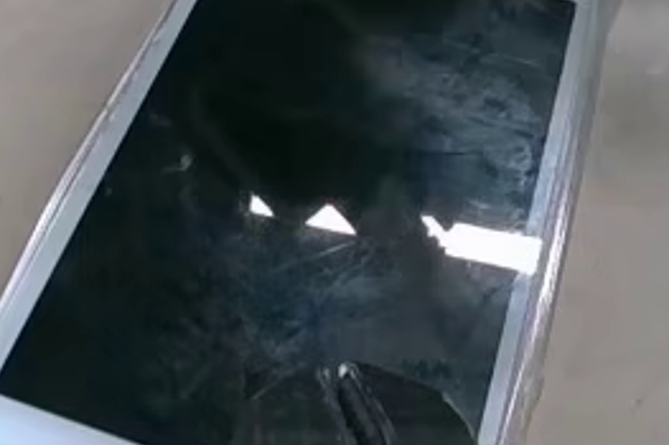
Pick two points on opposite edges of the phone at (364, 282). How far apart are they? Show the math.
Physical size ≈ 5.9 cm
Edge pixels: (56, 190), (541, 335)
Apparent size = √((541 − 56)² + (335 − 190)²) = 506 px
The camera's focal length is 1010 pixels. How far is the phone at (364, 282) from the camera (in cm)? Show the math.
Distance from the camera = focal length × physical size / apparent size = 1010 × 5.9 / 506 = 11.8 cm
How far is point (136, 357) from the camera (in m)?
0.108
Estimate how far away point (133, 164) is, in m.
0.122
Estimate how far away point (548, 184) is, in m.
0.123
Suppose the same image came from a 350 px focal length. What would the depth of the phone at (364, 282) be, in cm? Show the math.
Distance from the camera = focal length × physical size / apparent size = 350 × 5.9 / 506 = 4.1 cm
